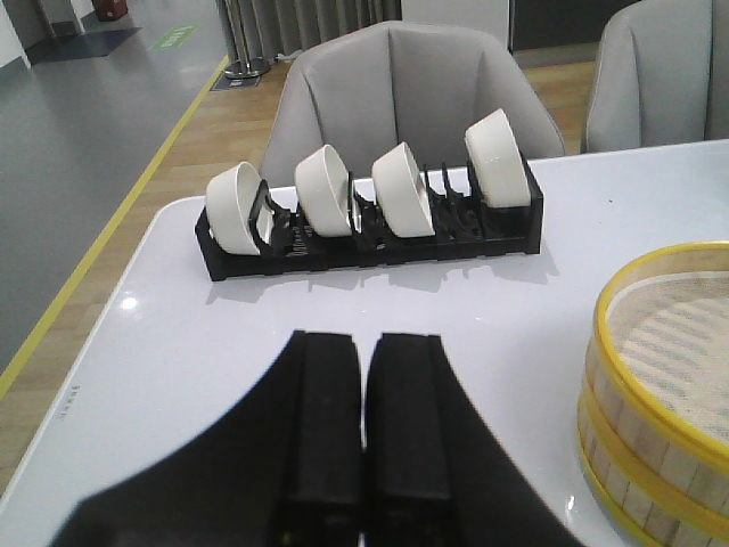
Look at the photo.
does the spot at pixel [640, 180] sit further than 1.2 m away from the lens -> No
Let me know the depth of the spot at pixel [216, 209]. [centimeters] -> 64.1 cm
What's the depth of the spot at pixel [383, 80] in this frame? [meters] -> 0.947 m
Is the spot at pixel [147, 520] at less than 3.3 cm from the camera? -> No
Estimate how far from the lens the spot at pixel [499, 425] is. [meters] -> 0.482 m
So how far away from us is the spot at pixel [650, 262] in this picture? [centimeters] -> 43.7 cm
